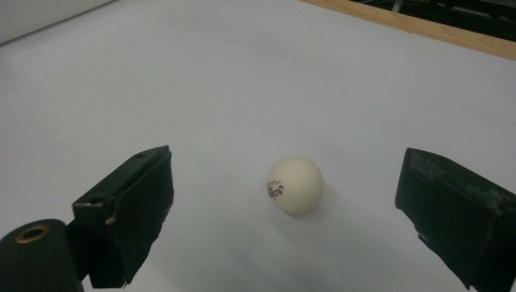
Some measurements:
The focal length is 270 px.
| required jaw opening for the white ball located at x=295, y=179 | 37 mm |
